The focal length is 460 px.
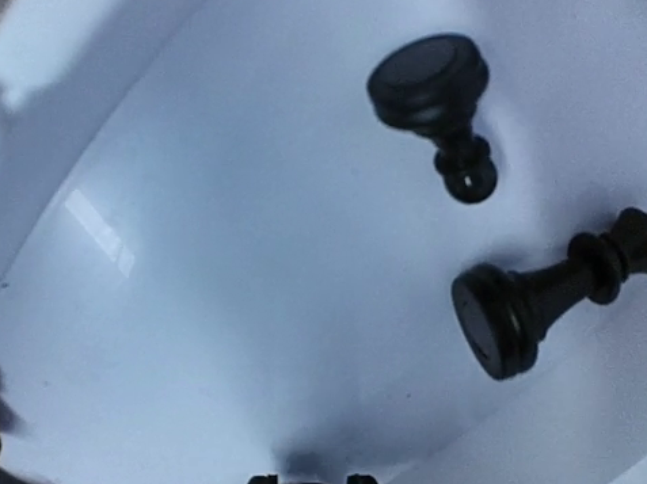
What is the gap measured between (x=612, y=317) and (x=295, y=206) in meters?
0.075

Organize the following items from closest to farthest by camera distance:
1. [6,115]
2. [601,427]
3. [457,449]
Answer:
[6,115] < [601,427] < [457,449]

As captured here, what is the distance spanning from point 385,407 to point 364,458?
1.8cm

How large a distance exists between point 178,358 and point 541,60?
80 millimetres

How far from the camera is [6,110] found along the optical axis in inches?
2.18

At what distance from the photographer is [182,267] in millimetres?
71

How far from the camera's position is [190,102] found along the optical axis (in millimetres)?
60

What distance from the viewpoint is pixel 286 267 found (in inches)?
2.90

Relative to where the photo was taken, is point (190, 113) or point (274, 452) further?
point (274, 452)

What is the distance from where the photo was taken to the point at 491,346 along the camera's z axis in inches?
2.50

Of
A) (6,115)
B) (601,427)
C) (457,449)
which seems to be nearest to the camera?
(6,115)

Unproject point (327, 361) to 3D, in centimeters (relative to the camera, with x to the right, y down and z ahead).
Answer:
(0.1, 2.2, 8.4)

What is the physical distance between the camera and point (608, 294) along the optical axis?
0.066 m

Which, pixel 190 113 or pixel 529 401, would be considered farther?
pixel 529 401

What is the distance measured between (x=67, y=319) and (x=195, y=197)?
1.36 inches

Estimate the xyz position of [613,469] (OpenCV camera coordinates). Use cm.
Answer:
(5.5, 4.2, 6.8)

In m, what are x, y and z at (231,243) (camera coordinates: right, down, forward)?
(-0.014, 0.000, 0.071)

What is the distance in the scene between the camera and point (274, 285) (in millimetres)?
75

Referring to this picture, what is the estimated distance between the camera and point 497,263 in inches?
3.08

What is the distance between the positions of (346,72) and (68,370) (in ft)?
0.243

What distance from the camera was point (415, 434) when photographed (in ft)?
0.318

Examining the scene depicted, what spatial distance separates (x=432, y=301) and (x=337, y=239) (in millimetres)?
22

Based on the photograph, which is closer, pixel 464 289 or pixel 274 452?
pixel 464 289
